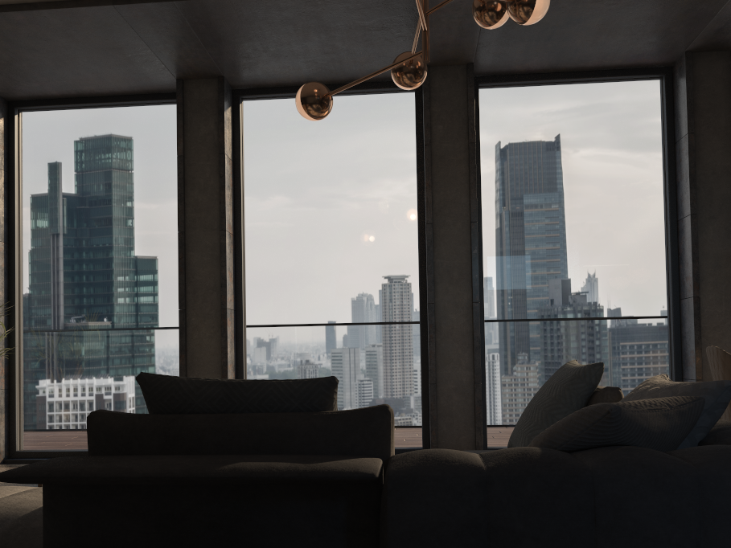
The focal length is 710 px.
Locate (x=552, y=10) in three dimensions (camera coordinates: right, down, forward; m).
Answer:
(1.19, -1.68, 4.73)

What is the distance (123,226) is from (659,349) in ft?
14.4

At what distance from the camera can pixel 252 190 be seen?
19.1 ft

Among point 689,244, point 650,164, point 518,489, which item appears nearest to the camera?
point 518,489

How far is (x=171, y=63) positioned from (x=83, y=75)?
759mm

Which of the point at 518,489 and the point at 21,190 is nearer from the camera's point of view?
the point at 518,489

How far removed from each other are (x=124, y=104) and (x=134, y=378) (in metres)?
2.27

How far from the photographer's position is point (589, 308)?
5.52 meters

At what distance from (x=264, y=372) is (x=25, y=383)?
2.01 m

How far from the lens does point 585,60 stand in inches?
217

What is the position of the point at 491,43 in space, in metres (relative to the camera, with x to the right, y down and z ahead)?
(0.89, -1.62, 5.19)

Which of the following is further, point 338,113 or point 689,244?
point 338,113

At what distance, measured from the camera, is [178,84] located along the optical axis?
565cm

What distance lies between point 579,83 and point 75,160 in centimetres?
412

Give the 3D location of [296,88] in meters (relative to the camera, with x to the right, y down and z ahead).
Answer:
(-0.56, -1.48, 5.85)

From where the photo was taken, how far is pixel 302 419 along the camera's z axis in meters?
1.71

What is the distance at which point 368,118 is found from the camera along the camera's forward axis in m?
5.82

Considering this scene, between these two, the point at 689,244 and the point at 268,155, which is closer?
the point at 689,244

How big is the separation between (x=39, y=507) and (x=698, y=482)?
1835mm

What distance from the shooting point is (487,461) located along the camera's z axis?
1.51 metres

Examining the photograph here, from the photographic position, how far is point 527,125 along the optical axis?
5.72 m

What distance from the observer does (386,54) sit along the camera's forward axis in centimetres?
532

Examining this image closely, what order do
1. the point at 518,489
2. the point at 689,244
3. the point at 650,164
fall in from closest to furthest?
the point at 518,489
the point at 689,244
the point at 650,164
